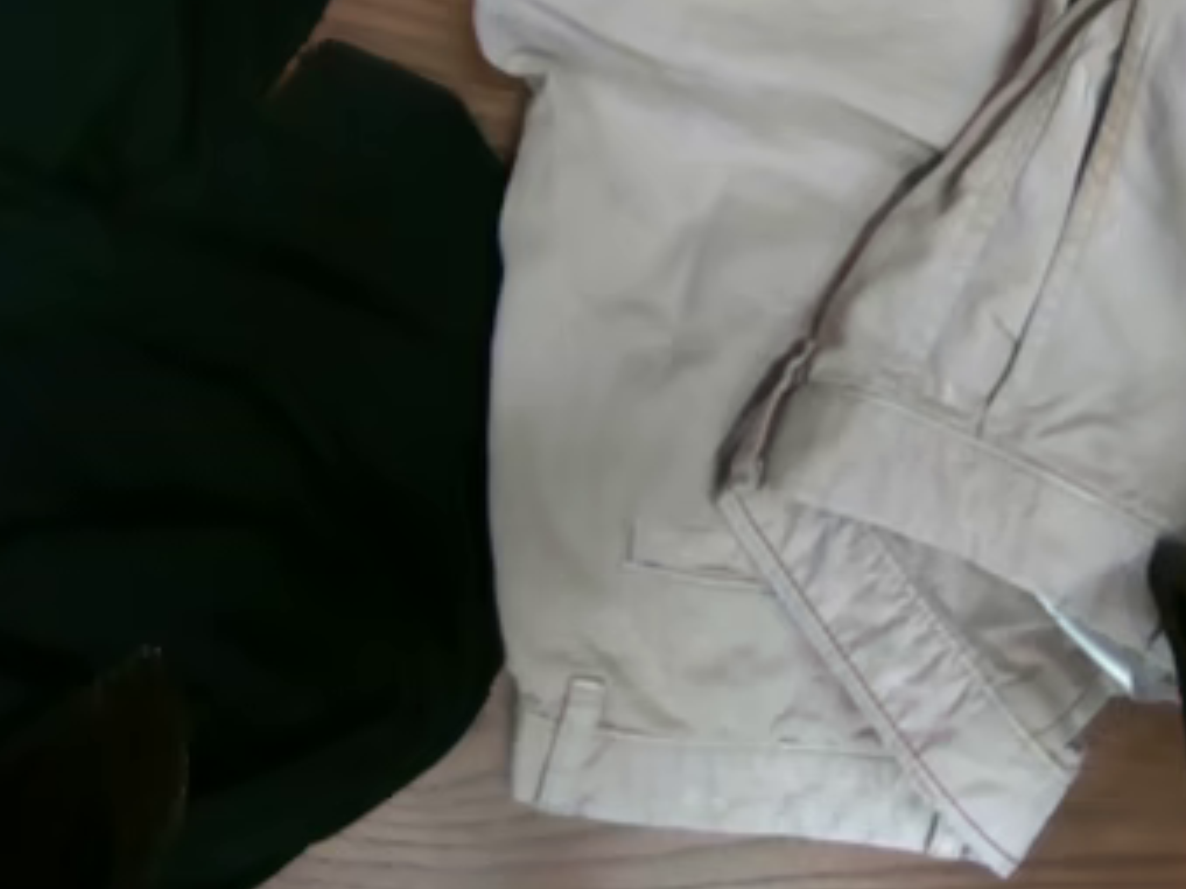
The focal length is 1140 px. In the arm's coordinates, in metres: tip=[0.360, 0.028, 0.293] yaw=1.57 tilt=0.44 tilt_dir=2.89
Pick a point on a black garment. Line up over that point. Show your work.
Black garment: pixel (54, 302)
Going straight down, the gripper lands at: (629, 381)
Offset right in the picture ≈ -0.174 m
Offset up in the picture ≈ 0.027 m
Picture right, in the arm's axes = (cos(yaw), sin(yaw)) = (cos(1.57), sin(1.57)) = (0.001, 1.000)
Picture up, in the arm's axes = (-sin(yaw), cos(yaw)) = (-1.000, 0.001)
Move = offset right × picture right + offset up × picture up = -0.174 × (0.001, 1.000) + 0.027 × (-1.000, 0.001) = (-0.027, -0.174) m
Target = tip + move = (0.360, 0.028) + (-0.027, -0.174) = (0.333, -0.146) m
Length of the move = √((-0.027)² + (-0.174)²) = 0.176 m
Already lined up (within 0.02 m)? 0.176 ≥ 0.02, so no
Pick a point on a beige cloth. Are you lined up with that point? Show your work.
Beige cloth: pixel (1082, 313)
Going straight down, the gripper lands at: (629, 381)
Offset right in the picture ≈ 0.142 m
Offset up in the picture ≈ 0.026 m
Picture right, in the arm's axes = (cos(yaw), sin(yaw)) = (cos(1.57), sin(1.57)) = (0.001, 1.000)
Picture up, in the arm's axes = (-sin(yaw), cos(yaw)) = (-1.000, 0.001)
Move = offset right × picture right + offset up × picture up = 0.142 × (0.001, 1.000) + 0.026 × (-1.000, 0.001) = (-0.026, 0.142) m
Target = tip + move = (0.360, 0.028) + (-0.026, 0.142) = (0.334, 0.170) m
Length of the move = √((-0.026)² + 0.142²) = 0.144 m
Lined up (within 0.02 m)? 0.144 ≥ 0.02, so no
